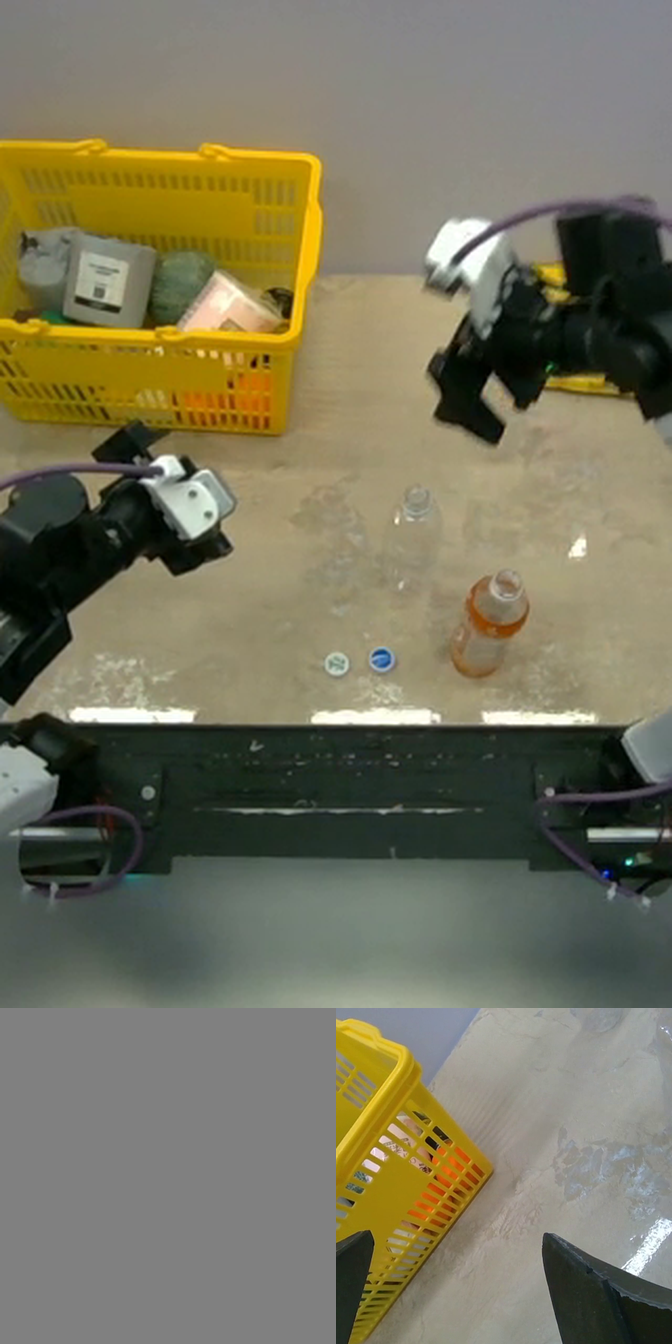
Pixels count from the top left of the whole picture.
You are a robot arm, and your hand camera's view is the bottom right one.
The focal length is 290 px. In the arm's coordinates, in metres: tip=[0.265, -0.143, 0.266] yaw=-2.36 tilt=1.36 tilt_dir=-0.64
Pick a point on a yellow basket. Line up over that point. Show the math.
Yellow basket: pixel (370, 1143)
Going straight down, the gripper lands at: (591, 1294)
Gap right in the image ~ -0.128 m
Gap up in the image ~ 0.129 m
Image right, in the arm's axes = (cos(yaw), sin(yaw)) = (cos(-2.36), sin(-2.36)) = (-0.710, -0.704)
Image up, in the arm's axes = (-sin(yaw), cos(yaw)) = (0.704, -0.710)
Move = gap right * image right + gap up * image up = -0.128 * (-0.710, -0.704) + 0.129 * (0.704, -0.710) = (0.182, -0.001) m
Goal = tip + move = (0.265, -0.143) + (0.182, -0.001) = (0.447, -0.144) m
Distance to move = sqrt(0.182**2 + (-0.001)**2) = 0.182 m
Lined up before the move (within 0.02 m)? 0.182 >= 0.02, so no
